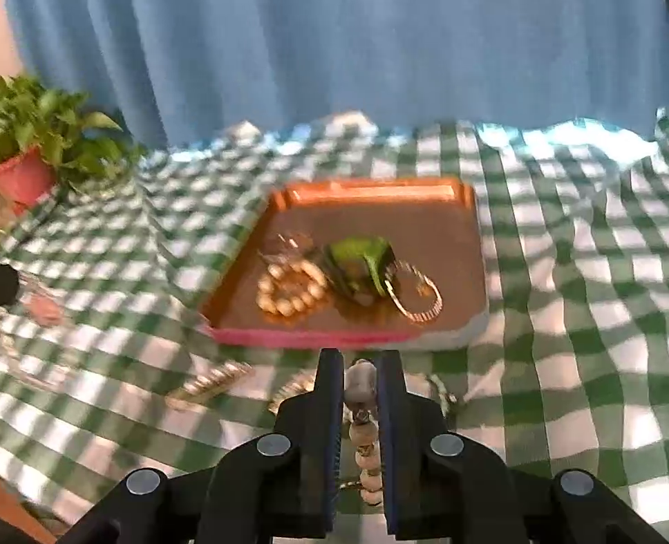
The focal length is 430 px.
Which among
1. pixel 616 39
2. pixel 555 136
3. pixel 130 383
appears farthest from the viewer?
pixel 555 136

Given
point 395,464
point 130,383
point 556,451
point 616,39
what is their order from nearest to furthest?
point 395,464, point 556,451, point 130,383, point 616,39

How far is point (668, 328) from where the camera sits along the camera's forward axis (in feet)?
0.83

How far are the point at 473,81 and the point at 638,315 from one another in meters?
0.40

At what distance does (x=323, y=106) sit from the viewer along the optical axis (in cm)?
68.6

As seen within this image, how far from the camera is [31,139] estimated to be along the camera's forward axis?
53.7 centimetres

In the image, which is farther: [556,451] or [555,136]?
[555,136]

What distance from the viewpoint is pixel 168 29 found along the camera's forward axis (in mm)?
604

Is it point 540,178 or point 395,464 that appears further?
point 540,178

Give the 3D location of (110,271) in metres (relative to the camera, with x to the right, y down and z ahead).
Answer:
(-0.286, 0.002, 0.489)

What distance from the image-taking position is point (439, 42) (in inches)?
20.06

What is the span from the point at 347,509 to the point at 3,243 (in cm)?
72.9

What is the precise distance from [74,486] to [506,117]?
66.1 cm

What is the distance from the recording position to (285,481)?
0.07 metres

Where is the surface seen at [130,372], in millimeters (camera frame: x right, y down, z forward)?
(-183, 91, 343)

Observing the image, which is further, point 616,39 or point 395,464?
point 616,39

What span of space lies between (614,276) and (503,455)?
20.6 centimetres

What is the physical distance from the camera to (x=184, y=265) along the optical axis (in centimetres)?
45.4

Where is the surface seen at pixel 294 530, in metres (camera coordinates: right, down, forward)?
(-0.008, 0.046, 0.065)

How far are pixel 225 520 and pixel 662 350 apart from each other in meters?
0.32

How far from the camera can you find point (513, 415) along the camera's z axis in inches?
9.78

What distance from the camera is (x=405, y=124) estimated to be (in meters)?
0.61

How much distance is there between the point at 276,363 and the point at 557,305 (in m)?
0.23
